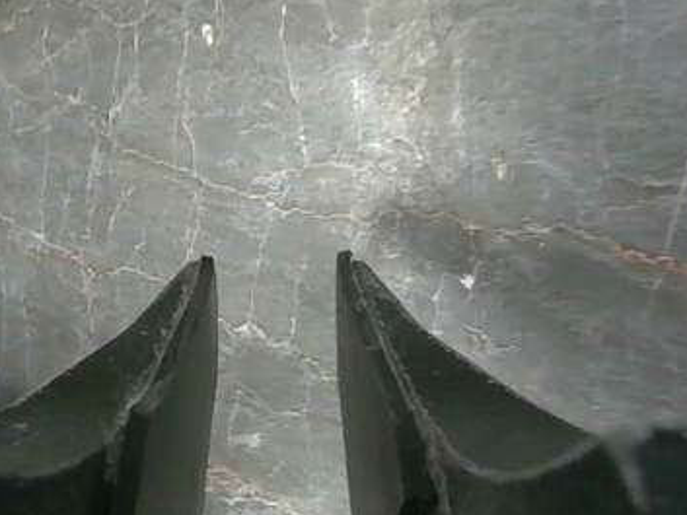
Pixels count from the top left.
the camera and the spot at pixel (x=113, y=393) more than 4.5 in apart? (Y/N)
N
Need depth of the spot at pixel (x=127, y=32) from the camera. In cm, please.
19.8 cm
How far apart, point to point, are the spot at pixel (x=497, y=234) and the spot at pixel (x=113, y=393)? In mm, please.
99 mm
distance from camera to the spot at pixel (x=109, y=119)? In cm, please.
20.6 cm
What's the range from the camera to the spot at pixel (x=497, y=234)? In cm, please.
16.8 cm
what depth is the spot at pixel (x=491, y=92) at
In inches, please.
6.4 in
